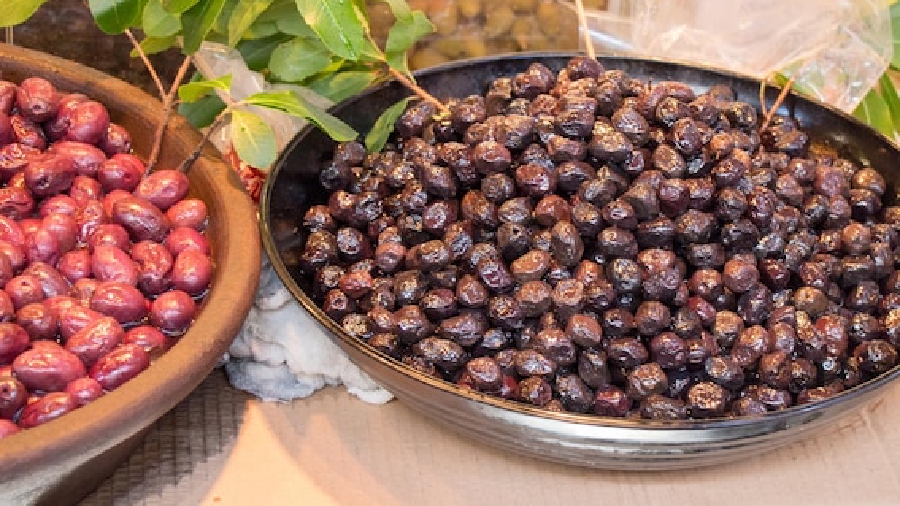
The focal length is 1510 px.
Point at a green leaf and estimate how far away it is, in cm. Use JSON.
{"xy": [303, 113], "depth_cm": 78.0}
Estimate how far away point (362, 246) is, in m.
0.797
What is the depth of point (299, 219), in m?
0.824
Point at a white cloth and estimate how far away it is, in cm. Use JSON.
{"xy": [291, 351], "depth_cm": 80.5}
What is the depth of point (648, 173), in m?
0.767
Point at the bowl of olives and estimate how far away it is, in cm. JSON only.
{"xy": [623, 256], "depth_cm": 74.7}
